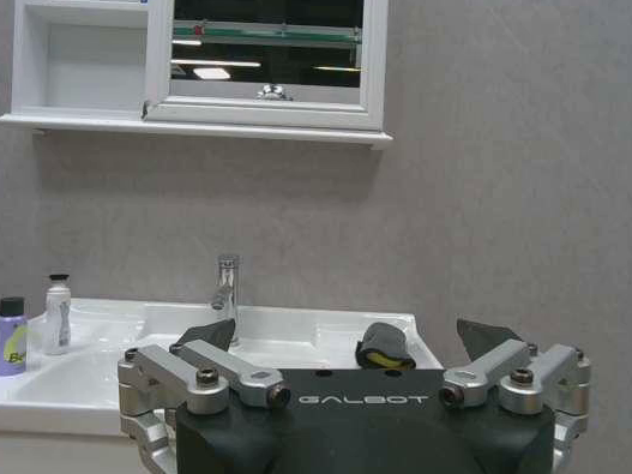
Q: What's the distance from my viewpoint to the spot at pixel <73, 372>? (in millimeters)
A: Looks like 841 mm.
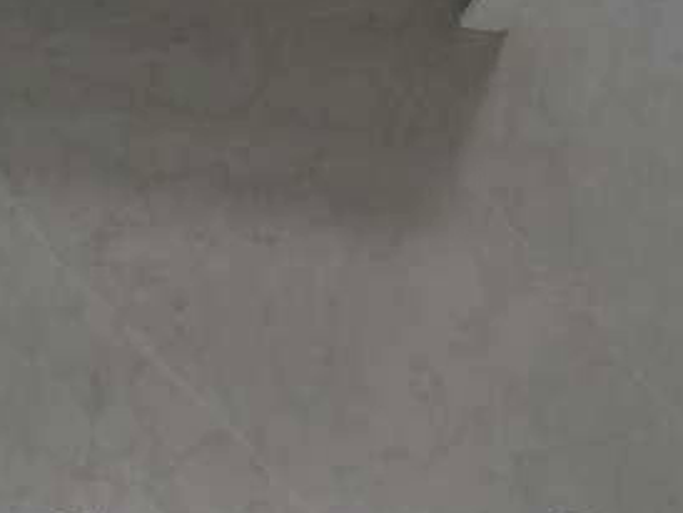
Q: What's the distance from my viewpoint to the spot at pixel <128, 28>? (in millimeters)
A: Looks like 567 mm.
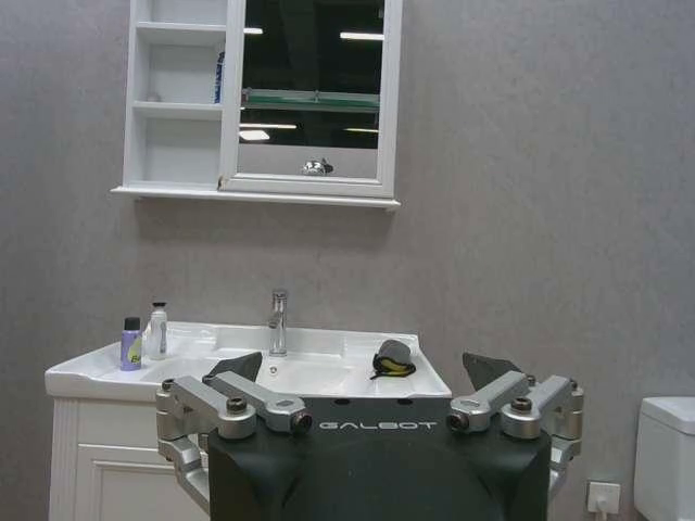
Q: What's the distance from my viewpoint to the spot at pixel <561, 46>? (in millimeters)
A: Looks like 1250 mm.
